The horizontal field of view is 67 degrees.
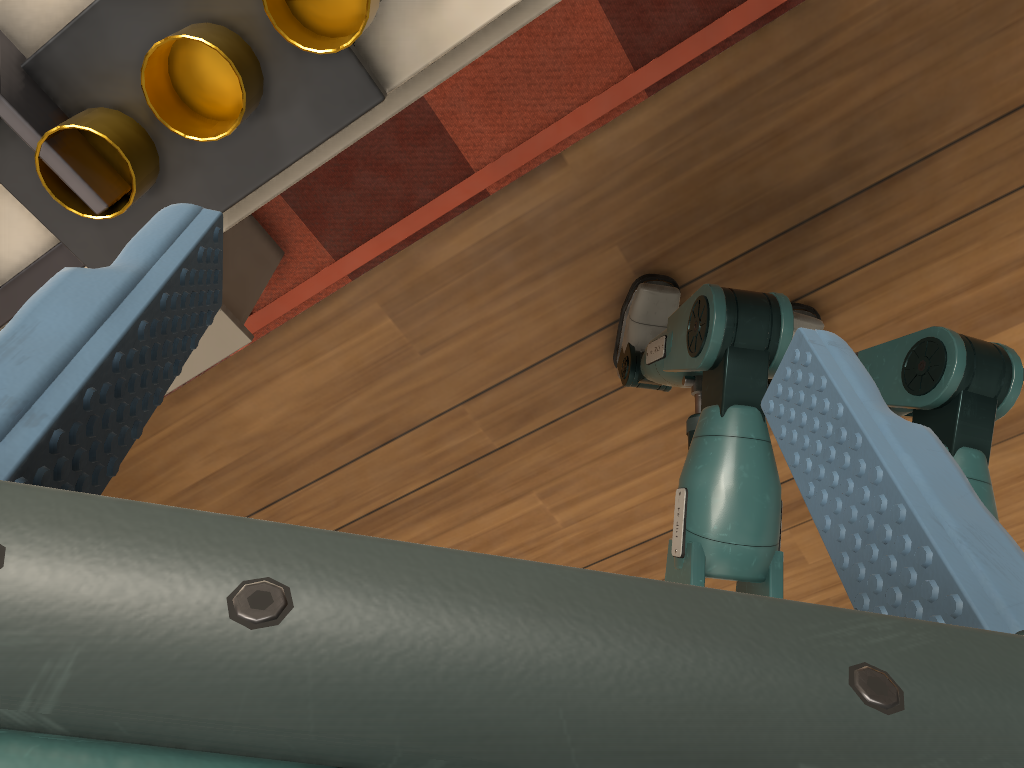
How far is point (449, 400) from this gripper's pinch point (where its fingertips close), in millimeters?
1329

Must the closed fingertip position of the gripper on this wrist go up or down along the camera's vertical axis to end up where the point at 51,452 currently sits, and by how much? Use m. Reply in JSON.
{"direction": "down", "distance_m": 0.021}

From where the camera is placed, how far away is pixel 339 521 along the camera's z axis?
1.652 metres

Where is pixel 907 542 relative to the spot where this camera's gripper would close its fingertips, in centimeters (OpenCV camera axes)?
(5.6, 3.6, -4.3)

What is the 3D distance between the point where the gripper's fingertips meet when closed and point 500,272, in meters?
1.186

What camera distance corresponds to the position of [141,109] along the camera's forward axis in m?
0.428

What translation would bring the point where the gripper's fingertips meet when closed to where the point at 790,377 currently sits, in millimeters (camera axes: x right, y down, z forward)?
(55, 12, 1)

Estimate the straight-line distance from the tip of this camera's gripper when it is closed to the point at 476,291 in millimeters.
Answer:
1203

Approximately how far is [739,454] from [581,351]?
1.961 feet

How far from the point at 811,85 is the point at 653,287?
381 mm

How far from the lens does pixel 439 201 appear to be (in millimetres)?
1230

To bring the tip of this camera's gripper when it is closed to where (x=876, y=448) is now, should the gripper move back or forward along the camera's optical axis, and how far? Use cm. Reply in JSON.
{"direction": "back", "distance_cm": 3.0}

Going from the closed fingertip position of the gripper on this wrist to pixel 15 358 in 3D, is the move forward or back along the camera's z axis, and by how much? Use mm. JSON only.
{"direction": "back", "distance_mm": 59}

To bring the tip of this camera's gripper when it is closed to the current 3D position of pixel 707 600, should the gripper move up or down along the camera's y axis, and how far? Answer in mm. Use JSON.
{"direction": "down", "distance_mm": 33}

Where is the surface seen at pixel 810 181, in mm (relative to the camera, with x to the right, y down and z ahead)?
(477, -323, 1235)

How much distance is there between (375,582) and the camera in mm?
62

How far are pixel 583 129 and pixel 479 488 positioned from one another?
2.490 ft

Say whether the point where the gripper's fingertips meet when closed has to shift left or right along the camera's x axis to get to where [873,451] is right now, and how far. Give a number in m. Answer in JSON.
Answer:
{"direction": "right", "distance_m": 0.057}

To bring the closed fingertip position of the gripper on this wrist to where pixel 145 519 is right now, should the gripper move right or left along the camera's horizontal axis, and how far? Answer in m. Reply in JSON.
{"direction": "left", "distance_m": 0.030}

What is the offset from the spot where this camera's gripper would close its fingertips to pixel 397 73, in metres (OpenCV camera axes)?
(-0.064, -0.159, 0.279)
